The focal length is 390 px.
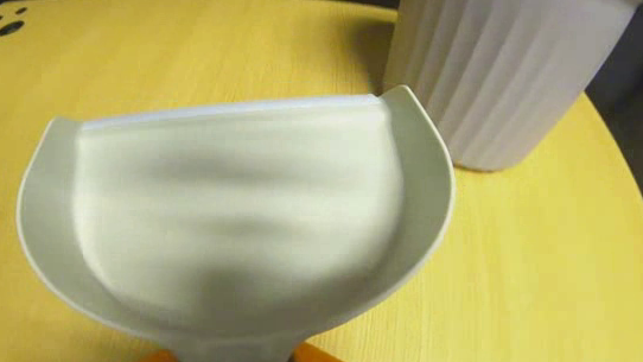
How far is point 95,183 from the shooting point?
0.528 ft

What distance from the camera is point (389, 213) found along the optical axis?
168mm

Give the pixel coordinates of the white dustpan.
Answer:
[235, 210]

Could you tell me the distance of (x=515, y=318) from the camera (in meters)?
0.249

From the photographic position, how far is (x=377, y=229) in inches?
6.51

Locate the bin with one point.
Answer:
(502, 50)

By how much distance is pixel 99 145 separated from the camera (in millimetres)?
167

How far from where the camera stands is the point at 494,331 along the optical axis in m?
0.241

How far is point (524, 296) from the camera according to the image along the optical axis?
0.861 ft

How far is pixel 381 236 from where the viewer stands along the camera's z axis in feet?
0.534
